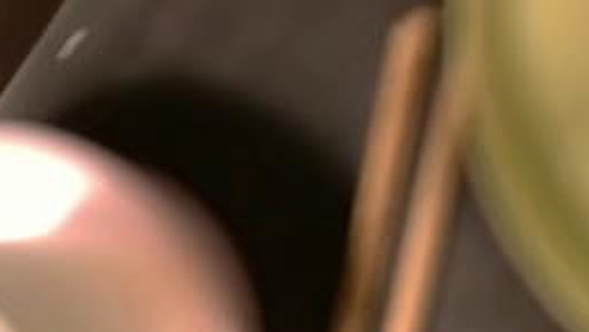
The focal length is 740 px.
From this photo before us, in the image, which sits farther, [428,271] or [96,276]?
[428,271]

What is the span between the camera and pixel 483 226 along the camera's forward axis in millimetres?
184

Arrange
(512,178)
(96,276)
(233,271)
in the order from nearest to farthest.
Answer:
(96,276) < (512,178) < (233,271)

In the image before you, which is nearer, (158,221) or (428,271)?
(158,221)

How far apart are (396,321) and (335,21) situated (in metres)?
0.077

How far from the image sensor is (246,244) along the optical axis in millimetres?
199

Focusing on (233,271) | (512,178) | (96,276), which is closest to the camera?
(96,276)

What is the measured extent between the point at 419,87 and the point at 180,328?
80 millimetres

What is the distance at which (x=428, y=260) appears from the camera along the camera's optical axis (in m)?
0.186

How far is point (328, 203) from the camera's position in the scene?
19.3 cm

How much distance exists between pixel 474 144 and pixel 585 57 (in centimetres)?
3.0

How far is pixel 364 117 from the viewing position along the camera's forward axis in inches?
7.40

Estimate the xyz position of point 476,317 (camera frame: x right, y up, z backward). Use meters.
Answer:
(0.044, -0.037, -0.188)

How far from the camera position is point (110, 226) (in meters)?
0.154

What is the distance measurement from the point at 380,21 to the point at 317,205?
48 mm

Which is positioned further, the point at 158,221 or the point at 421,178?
the point at 421,178

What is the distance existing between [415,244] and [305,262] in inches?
1.13

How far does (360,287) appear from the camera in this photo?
192 millimetres

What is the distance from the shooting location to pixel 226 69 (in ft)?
0.642

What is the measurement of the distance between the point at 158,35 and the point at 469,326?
0.110 m

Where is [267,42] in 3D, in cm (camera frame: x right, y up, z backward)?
(-0.8, 3.2, -19.2)

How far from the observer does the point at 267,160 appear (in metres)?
0.196

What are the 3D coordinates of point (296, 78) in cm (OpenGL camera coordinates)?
(0.0, 2.2, -19.1)
